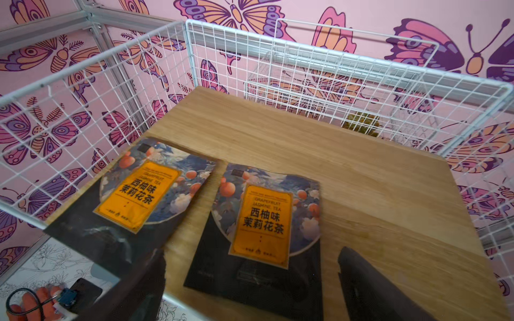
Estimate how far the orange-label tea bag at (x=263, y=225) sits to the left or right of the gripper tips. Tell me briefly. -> 0.7 cm to the right or so.
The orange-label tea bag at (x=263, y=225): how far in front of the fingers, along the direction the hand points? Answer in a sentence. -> That'd be 3.1 cm.
